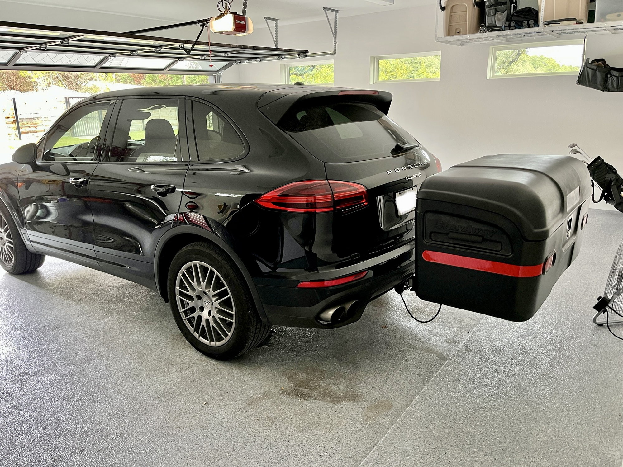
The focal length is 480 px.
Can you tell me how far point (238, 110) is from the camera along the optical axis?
2.51 m

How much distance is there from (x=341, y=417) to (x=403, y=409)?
0.30 meters

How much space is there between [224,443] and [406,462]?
783 mm

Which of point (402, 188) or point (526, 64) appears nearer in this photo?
point (402, 188)

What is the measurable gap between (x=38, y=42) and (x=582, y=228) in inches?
261

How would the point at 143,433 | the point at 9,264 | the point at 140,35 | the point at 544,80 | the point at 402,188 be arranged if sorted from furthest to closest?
the point at 544,80 → the point at 140,35 → the point at 9,264 → the point at 402,188 → the point at 143,433

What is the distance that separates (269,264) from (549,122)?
672 centimetres

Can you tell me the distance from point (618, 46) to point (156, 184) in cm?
688

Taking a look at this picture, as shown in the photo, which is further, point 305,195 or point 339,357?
point 339,357

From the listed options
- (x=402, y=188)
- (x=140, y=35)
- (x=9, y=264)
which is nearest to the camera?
(x=402, y=188)

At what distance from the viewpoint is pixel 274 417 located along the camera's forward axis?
2.25 meters

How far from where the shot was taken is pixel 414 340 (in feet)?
9.71

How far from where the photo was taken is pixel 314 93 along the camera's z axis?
2.50m

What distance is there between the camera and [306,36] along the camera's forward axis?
1034cm

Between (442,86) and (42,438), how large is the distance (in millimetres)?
8165

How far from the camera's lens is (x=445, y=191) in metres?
2.16

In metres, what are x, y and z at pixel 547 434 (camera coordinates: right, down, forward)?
(1.03, 0.87, 2.07)

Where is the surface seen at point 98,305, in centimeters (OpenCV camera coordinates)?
(-160, 54, 358)

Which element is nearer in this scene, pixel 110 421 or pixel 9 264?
pixel 110 421

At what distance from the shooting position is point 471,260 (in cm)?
213

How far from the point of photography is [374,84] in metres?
9.55

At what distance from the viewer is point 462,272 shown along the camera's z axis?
218 cm

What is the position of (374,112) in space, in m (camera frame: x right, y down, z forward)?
(0.39, -0.74, 2.93)
